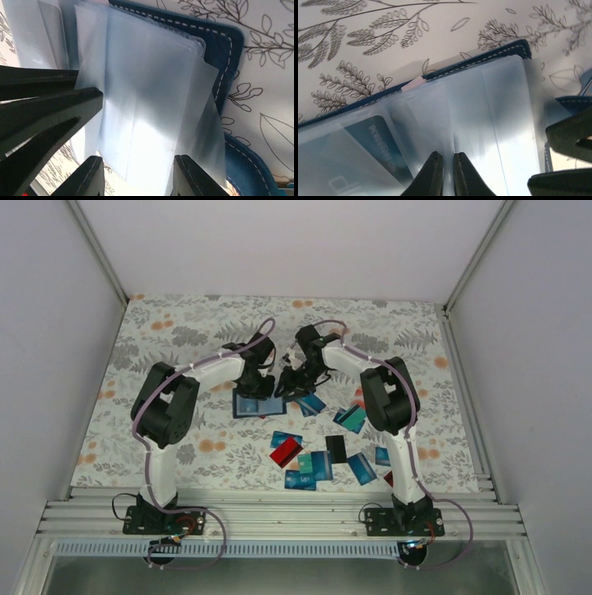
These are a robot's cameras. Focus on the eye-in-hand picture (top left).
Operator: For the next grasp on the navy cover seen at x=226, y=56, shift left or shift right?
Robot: right
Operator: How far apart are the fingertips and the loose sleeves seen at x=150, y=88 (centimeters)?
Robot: 3.3
